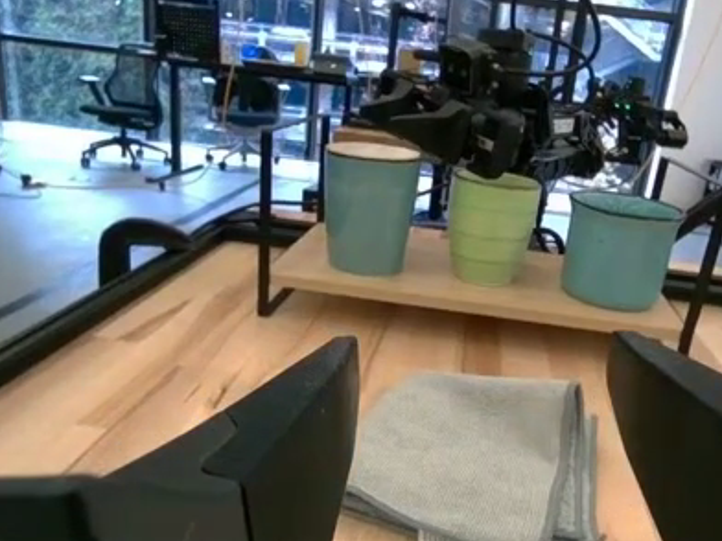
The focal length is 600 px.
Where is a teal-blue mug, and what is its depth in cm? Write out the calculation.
Location: (372, 170)
Edges: (372, 144), (372, 275)
Size in the image = 275 - 144 = 131 px
Actual size ≈ 12.7 cm
Distance from the camera = focal length * actual size / size in the image = 600 * 12.7 / 131 = 58.2 cm
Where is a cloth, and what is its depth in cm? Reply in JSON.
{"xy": [476, 453], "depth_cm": 38.4}
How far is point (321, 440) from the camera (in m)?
0.08
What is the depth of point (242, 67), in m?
3.78
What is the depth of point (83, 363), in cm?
46.2
